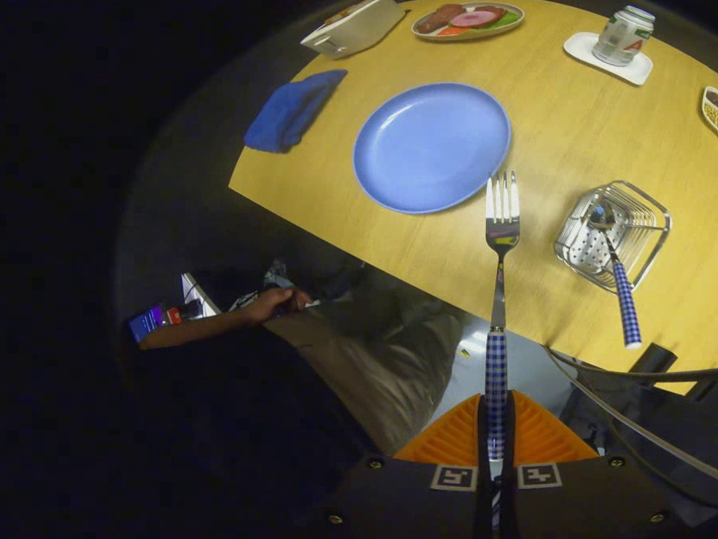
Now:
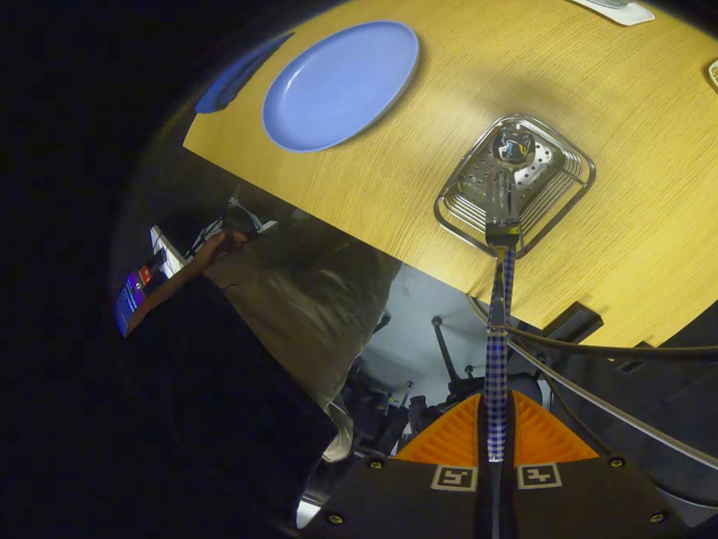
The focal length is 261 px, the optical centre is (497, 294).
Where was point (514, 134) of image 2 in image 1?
[601, 200]
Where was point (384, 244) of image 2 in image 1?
[482, 309]
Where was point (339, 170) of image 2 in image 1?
[438, 236]
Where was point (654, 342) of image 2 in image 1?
[716, 368]
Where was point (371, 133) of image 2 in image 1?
[469, 203]
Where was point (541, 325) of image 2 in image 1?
[625, 369]
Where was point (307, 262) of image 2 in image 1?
[376, 335]
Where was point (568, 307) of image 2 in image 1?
[646, 349]
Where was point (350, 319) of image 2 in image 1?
[425, 394]
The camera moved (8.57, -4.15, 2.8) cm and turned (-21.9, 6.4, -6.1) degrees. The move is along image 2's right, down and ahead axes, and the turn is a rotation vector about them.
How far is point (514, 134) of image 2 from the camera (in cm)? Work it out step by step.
In image 1: (601, 200)
Lens distortion: too large to triangulate
Depth ≈ 18.6 cm
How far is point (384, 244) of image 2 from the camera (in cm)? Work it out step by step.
In image 1: (482, 309)
Lens distortion: too large to triangulate
Depth ≈ 28.9 cm
